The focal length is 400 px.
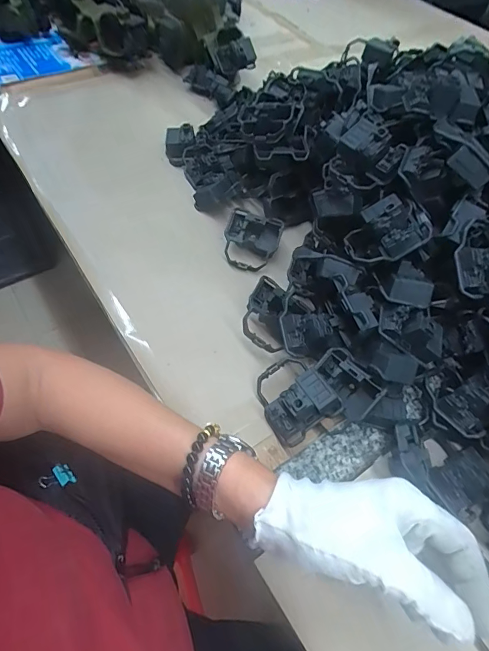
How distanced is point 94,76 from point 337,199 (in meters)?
0.570

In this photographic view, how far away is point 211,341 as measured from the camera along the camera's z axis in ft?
1.451

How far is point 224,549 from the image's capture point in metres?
0.945

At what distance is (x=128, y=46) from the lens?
0.791m

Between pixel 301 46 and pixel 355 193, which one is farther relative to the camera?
pixel 301 46

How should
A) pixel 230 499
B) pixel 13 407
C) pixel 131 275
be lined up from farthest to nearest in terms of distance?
1. pixel 131 275
2. pixel 13 407
3. pixel 230 499

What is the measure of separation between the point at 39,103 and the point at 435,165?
2.123ft

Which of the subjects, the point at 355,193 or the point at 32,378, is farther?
the point at 355,193

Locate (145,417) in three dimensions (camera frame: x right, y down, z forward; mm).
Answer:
(-72, 68, 294)

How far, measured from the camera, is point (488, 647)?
31.4 centimetres

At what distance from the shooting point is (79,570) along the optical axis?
0.855ft

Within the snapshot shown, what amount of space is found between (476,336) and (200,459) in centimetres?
30.5

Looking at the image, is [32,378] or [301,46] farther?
[301,46]

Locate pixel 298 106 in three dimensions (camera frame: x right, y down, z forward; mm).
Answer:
(71, -285, 522)

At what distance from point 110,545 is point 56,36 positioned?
0.812 metres

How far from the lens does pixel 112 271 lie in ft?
1.727

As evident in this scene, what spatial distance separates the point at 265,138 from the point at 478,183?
24.3 cm

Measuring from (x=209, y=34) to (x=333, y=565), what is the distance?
84.5 cm

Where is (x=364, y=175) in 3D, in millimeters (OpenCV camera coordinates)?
(127, -159, 426)

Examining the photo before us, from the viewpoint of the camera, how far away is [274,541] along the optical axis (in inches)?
9.57

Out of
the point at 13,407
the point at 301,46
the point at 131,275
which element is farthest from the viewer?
the point at 301,46

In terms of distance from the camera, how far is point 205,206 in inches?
21.99

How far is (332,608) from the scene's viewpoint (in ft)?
1.056
